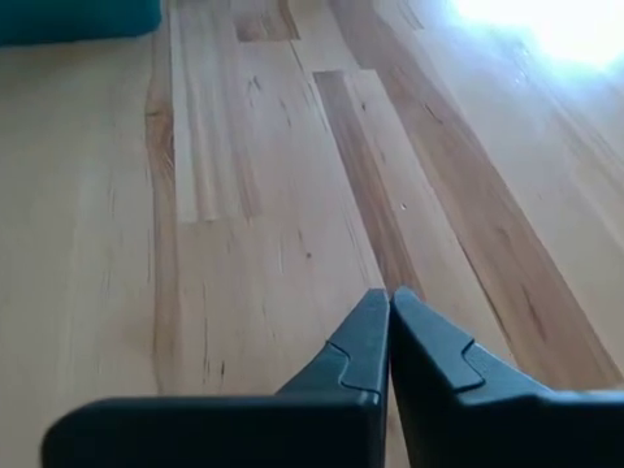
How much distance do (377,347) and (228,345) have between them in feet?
0.367

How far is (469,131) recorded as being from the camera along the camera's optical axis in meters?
0.254

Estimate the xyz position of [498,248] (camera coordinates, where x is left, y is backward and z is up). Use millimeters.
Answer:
(-93, -202, -8)

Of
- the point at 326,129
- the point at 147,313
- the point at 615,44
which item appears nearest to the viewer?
the point at 147,313

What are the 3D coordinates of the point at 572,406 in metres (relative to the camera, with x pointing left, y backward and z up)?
(-0.022, -0.033, -0.014)

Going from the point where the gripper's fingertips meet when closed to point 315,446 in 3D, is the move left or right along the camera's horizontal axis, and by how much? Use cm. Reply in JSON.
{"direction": "left", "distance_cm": 2.1}

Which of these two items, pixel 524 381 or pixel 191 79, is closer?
pixel 524 381

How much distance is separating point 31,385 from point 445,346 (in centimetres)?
15.6

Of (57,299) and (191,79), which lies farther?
(191,79)

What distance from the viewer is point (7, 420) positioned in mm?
154

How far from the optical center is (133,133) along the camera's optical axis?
9.46 inches

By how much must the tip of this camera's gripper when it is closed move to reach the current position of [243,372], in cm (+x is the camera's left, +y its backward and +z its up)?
(4.7, -5.7, -3.4)

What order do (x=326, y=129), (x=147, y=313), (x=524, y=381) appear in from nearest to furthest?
(x=524, y=381) → (x=147, y=313) → (x=326, y=129)

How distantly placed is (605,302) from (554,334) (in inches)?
1.39

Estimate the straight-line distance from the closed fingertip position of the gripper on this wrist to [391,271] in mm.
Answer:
87

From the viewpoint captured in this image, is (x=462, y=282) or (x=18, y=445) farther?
(x=462, y=282)

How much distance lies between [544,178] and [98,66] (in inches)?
10.97

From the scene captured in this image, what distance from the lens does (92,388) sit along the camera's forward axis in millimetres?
160

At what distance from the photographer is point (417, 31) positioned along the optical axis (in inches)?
12.65

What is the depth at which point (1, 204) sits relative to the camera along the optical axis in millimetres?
208

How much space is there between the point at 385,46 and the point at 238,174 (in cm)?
16.3

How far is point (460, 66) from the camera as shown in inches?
11.62

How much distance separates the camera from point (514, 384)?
5.8 cm

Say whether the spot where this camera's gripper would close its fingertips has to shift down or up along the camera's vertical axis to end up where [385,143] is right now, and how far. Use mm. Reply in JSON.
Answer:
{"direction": "up", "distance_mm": 72}

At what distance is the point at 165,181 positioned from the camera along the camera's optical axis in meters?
0.221

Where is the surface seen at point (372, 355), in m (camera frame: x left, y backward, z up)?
(-0.010, -0.068, -0.020)

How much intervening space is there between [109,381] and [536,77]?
1.051 ft
